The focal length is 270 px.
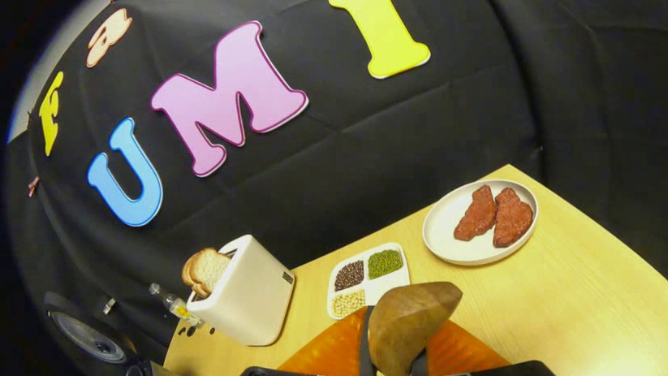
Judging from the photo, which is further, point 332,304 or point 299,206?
point 299,206

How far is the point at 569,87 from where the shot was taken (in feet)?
1.36

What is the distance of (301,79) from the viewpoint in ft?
1.79

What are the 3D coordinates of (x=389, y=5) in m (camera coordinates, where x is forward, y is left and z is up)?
(0.480, -0.102, 0.515)

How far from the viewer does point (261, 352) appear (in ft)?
1.31

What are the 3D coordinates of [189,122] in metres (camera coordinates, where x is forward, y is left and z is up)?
(0.556, 0.370, 0.181)

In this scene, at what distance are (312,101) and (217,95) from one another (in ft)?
0.77

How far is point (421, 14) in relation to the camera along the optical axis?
0.49 metres

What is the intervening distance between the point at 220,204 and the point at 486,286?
62.5 centimetres

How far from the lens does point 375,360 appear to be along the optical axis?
0.245 feet

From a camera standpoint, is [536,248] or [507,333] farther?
[536,248]

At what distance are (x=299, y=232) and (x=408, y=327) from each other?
2.036ft

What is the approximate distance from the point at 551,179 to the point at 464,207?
488 millimetres

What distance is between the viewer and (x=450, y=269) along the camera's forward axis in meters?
0.35

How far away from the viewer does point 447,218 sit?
443 millimetres

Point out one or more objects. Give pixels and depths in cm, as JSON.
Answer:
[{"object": "spoon", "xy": [408, 316], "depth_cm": 7.4}]

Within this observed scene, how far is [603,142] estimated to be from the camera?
1.295ft

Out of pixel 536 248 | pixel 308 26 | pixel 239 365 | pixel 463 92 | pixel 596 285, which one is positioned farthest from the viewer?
pixel 463 92
